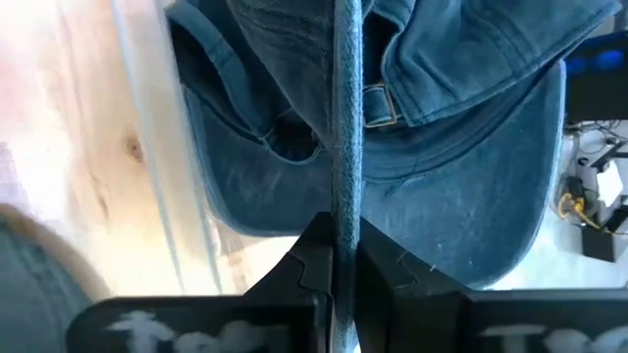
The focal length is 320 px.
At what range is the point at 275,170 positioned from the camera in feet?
0.742

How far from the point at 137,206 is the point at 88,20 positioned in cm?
12.1

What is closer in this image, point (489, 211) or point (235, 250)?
point (489, 211)

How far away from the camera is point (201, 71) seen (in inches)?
7.78

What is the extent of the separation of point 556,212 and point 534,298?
3064 millimetres

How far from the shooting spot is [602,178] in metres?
2.448

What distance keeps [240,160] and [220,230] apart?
65 mm

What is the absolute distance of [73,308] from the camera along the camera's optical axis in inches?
7.56

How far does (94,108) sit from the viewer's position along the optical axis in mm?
201

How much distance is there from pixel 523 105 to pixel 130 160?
0.789 feet

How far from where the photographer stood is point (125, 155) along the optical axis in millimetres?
212

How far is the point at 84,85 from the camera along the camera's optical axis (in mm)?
197

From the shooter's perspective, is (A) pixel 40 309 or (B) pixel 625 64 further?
(B) pixel 625 64

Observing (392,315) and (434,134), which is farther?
(434,134)

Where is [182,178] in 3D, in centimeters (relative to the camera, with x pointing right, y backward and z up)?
(-9.5, -23.2, -0.3)

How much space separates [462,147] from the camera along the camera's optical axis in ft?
0.572

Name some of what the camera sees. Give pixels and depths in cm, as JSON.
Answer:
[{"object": "bin wall", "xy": [88, 147], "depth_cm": 20.1}]

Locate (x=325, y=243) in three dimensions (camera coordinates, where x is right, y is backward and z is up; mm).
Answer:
(3, -80, -17)
